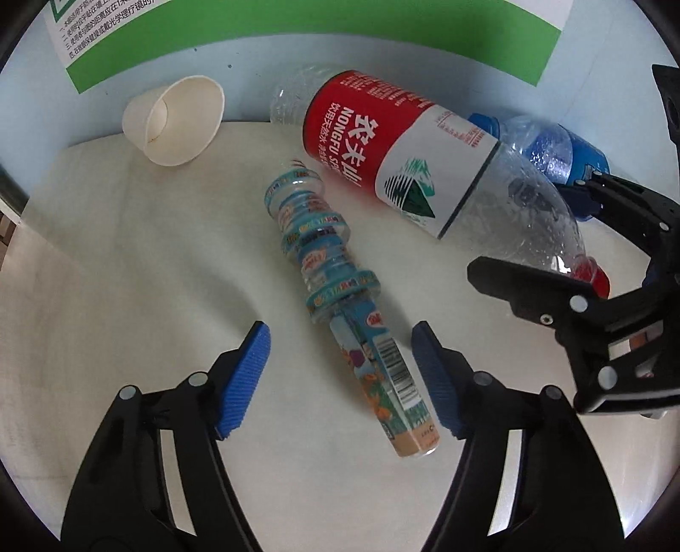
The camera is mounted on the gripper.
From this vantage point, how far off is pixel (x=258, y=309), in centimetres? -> I'd say 13.0 cm.
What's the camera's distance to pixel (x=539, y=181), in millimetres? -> Looks like 99 mm.
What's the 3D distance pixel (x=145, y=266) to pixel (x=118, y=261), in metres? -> Estimated: 0.033 m.
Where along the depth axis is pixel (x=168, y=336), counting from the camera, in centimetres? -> It's 12.2 cm away.
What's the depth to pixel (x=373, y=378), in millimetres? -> 96 mm from the camera.
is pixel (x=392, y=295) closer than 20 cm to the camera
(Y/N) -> Y
